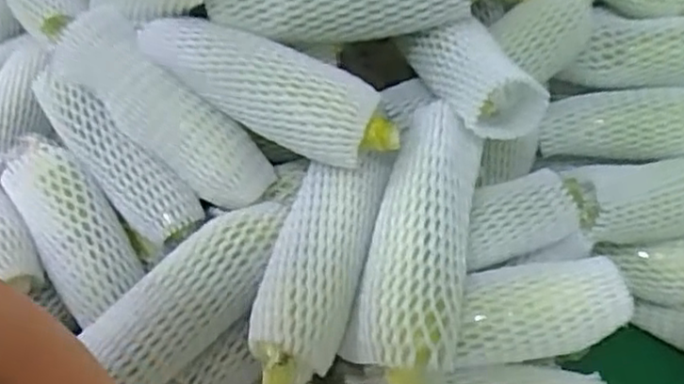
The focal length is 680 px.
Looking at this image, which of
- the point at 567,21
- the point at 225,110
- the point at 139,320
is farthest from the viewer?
the point at 567,21

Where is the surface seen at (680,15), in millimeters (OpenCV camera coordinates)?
(316, -166, 658)

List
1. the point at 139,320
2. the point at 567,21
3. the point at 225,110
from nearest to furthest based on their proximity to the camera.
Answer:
the point at 139,320 < the point at 225,110 < the point at 567,21

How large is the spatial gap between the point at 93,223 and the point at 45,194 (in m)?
0.05

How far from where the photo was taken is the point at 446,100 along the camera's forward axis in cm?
51.9

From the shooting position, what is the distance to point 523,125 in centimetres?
50.8

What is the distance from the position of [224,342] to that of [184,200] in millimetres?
124

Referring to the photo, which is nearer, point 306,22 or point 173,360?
point 173,360

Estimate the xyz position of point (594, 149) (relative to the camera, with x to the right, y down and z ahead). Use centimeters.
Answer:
(23.4, -4.0, 65.0)

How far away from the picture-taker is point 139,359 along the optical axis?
464 millimetres

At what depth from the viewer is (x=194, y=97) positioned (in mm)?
550

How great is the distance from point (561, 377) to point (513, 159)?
0.21 m

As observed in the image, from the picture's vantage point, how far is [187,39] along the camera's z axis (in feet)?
1.82

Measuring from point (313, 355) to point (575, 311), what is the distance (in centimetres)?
20.1

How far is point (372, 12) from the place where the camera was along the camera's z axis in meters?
0.55

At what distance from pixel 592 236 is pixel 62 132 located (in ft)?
1.50

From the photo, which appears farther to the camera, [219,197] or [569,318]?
[219,197]

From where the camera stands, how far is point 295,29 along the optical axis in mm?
552

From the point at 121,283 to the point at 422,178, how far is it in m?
0.25

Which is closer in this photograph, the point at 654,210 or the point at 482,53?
the point at 482,53

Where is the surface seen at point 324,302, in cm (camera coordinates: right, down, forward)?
(-1.2, 7.6, 46.9)

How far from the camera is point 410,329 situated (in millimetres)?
448

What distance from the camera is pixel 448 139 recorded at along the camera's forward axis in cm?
51.5
